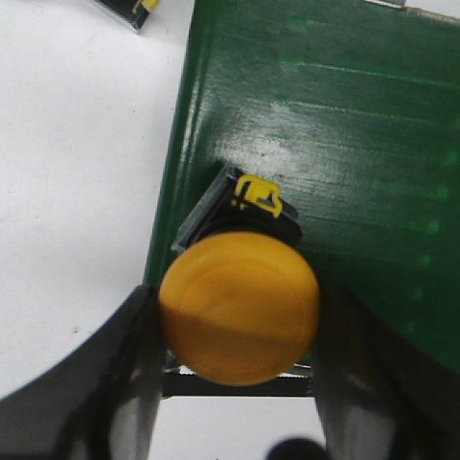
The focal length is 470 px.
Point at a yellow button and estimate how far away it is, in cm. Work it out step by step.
Position in the image: (239, 296)
Endpoints: (161, 308), (317, 308)
Span in the image = 317 - 161 = 156 px
Actual span ≈ 3.9 cm
Distance = focal length × actual span / span in the image = 470 × 3.9 / 156 = 11.8 cm
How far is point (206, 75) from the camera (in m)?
0.182
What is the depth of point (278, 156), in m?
0.188
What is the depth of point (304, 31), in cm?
18.1
